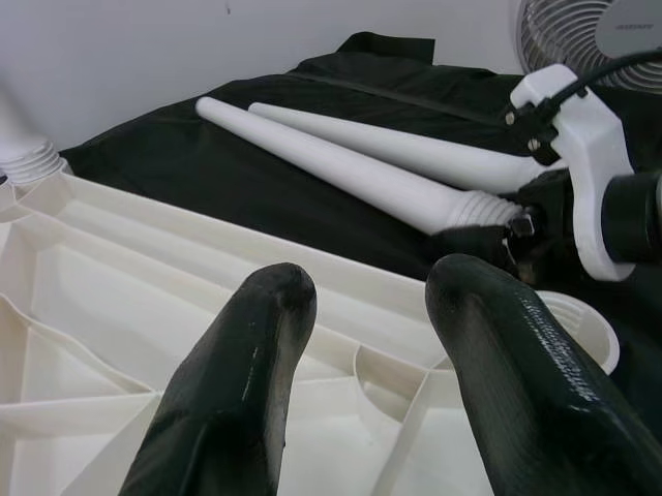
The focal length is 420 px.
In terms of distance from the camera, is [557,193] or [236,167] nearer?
[557,193]

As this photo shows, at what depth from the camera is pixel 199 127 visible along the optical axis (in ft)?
1.825

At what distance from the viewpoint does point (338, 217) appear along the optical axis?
38.4 cm

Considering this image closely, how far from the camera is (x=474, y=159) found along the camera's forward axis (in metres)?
0.350

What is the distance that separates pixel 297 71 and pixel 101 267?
1.653ft

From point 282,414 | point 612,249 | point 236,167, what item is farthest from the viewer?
point 236,167

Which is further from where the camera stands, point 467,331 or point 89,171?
point 89,171

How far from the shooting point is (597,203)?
213mm

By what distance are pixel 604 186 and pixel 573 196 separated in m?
0.016

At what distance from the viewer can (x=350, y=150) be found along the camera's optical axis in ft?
1.329

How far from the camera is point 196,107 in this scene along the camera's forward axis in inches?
22.82

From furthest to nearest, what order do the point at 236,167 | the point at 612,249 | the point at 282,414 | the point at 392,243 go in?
the point at 236,167 → the point at 392,243 → the point at 612,249 → the point at 282,414

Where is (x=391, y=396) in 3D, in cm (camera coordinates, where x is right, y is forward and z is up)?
(3.0, 21.0, -7.5)

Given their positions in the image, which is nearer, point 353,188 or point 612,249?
point 612,249

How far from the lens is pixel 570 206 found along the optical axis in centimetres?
22.9

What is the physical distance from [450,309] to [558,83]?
7.29 inches

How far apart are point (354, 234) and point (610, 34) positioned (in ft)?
1.268

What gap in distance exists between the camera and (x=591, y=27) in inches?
18.89

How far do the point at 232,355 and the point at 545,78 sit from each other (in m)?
0.223

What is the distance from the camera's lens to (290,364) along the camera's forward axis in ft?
0.265

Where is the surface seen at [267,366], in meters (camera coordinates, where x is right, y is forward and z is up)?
(-0.010, 0.063, -0.018)

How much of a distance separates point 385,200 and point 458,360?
0.276 meters

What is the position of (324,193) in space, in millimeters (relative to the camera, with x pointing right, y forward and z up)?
(-7, 414, 51)
